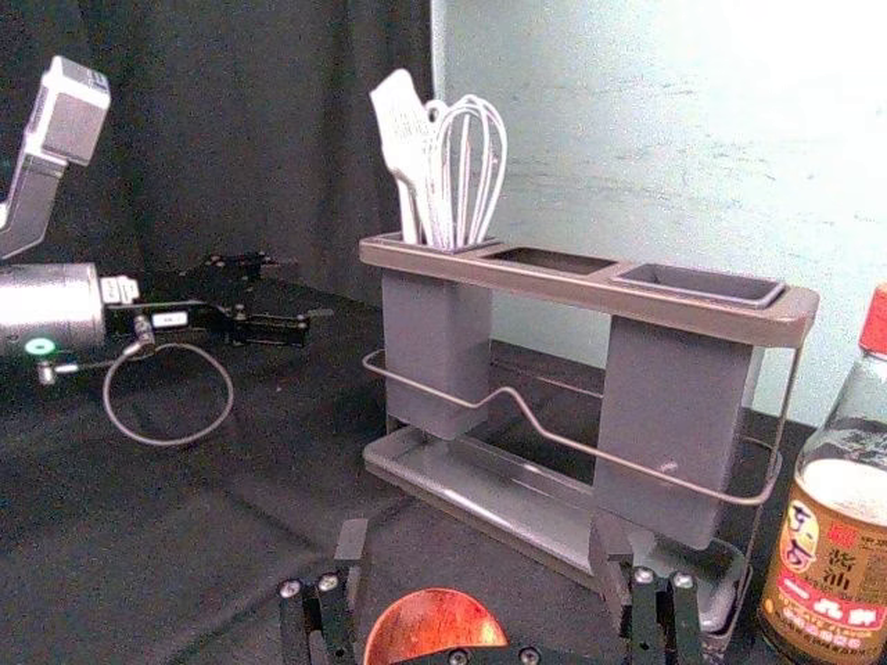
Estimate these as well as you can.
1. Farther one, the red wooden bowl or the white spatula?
the white spatula
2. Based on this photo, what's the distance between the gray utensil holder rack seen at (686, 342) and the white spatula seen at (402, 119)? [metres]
0.192 m
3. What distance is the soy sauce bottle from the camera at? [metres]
0.225 m
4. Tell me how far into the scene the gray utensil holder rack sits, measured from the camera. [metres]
0.226 m
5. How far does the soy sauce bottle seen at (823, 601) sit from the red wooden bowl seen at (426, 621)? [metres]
0.167 m
